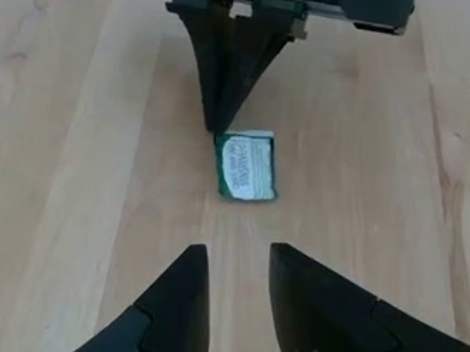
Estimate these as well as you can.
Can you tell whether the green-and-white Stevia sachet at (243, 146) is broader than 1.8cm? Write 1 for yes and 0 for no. 1
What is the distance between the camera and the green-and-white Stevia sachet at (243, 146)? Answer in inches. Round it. Approximately 11in
